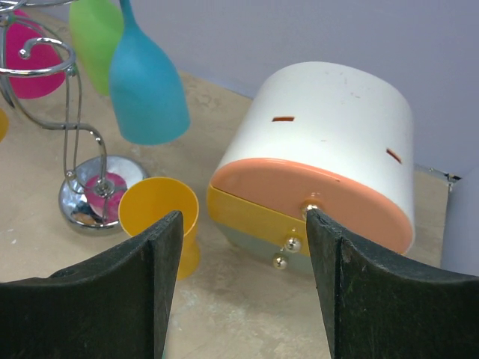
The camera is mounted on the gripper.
How distant is the rack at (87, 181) from the gripper fingertips?
423 millimetres.
fingers to the round white-and-orange drawer box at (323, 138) how far
156 millimetres.
